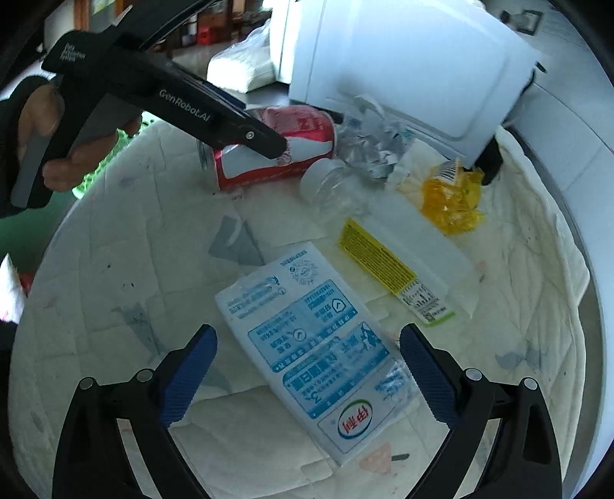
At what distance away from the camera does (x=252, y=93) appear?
0.313 meters

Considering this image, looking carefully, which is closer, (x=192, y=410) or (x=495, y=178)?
(x=192, y=410)

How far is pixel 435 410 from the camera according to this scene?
2.58 inches

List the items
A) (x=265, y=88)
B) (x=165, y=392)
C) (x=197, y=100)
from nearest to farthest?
1. (x=165, y=392)
2. (x=197, y=100)
3. (x=265, y=88)

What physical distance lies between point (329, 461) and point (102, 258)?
233 mm

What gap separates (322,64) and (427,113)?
0.498 feet

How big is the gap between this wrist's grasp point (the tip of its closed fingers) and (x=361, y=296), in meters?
0.058

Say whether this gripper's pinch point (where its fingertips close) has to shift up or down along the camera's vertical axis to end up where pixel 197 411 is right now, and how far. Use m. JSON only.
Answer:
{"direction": "down", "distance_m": 0.057}

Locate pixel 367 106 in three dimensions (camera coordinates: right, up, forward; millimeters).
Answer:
(53, 134, 169)

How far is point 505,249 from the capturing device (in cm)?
20.2

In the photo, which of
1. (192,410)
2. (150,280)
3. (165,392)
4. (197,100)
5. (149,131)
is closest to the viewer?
(165,392)

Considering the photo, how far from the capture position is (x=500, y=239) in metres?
0.210

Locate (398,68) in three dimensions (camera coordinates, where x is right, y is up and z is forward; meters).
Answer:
(0.113, 0.235, 0.199)

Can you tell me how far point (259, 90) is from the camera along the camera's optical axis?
0.320 meters

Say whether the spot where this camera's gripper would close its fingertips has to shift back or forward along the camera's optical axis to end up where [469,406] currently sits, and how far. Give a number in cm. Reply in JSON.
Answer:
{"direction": "back", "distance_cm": 8.0}

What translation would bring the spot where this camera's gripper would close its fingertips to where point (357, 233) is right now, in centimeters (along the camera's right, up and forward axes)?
(3.5, 5.6, 3.1)

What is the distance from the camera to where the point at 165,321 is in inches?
5.42

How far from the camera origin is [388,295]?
174 mm

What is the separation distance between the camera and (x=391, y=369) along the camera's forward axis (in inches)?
4.10

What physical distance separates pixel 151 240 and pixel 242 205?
0.273 feet

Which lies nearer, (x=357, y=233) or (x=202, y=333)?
(x=202, y=333)

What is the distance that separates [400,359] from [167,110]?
17.2 cm

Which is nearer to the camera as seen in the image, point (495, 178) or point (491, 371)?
point (491, 371)

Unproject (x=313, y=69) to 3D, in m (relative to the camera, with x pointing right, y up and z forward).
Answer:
(0.010, 0.252, 0.235)

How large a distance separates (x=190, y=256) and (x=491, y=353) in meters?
0.275

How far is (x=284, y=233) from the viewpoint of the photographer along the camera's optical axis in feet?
0.608

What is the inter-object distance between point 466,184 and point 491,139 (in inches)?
6.11
